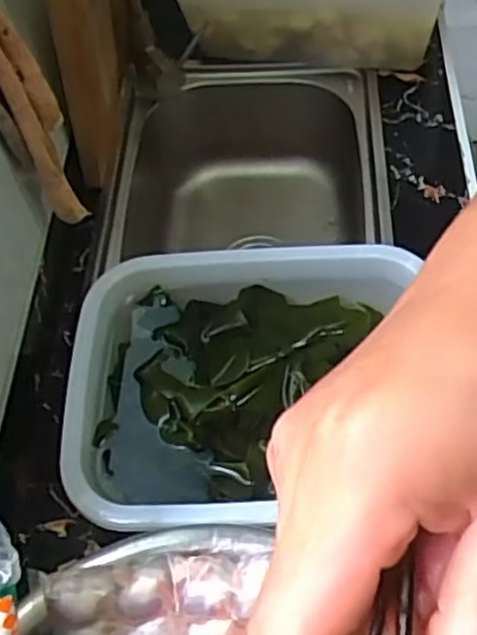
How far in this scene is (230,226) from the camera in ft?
3.407

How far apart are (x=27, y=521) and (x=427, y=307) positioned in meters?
0.562

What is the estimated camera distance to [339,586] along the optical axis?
0.135 m

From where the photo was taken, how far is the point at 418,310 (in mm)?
168

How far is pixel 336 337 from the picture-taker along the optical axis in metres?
0.631

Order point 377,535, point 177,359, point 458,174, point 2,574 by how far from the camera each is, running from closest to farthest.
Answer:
1. point 377,535
2. point 2,574
3. point 177,359
4. point 458,174

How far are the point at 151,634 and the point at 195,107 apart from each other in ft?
2.431

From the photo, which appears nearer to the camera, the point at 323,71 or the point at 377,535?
the point at 377,535

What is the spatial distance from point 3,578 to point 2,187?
0.350 m

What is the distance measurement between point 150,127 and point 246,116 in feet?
0.450

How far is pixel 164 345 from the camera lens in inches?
24.74

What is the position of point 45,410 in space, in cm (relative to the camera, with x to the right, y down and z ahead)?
(-18.1, 8.9, 70.7)

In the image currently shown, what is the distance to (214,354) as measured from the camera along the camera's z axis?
62.9 cm

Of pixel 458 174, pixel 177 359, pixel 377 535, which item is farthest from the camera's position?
pixel 458 174

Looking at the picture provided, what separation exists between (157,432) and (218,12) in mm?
582

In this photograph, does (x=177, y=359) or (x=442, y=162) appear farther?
(x=442, y=162)

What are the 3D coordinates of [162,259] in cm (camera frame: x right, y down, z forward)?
(-6.6, -5.2, 65.6)

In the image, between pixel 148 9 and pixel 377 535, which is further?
pixel 148 9

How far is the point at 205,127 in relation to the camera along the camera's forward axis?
1.042m

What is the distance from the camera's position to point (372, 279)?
656mm

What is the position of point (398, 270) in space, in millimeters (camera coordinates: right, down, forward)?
(149, -44, 642)

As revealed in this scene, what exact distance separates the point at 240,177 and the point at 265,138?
0.070 m

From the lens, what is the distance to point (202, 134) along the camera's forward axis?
1049mm
